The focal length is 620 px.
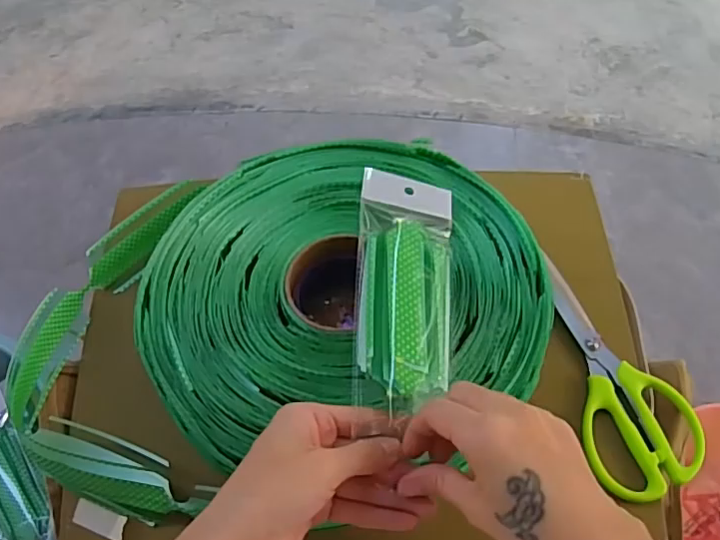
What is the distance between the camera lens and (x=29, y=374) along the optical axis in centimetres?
42.6

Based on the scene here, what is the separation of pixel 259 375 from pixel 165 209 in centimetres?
18.9

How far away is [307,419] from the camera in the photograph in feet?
1.03

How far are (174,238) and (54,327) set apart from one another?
0.13 meters

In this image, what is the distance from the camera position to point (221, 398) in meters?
0.39

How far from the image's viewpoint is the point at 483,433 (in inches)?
10.81

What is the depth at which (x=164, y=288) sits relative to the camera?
1.428ft

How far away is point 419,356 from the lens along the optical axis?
1.200 ft

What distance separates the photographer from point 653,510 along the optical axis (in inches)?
15.08

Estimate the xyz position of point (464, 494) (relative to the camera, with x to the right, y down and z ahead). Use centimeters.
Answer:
(5.2, 11.2, 29.0)

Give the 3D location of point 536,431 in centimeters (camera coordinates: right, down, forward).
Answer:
(8.3, 7.5, 27.4)

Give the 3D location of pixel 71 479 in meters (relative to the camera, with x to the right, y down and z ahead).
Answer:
(-0.218, 0.145, 0.400)

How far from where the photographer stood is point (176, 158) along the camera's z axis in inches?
48.24

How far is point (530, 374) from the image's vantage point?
0.39 meters

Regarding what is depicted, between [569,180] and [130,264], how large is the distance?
402 mm
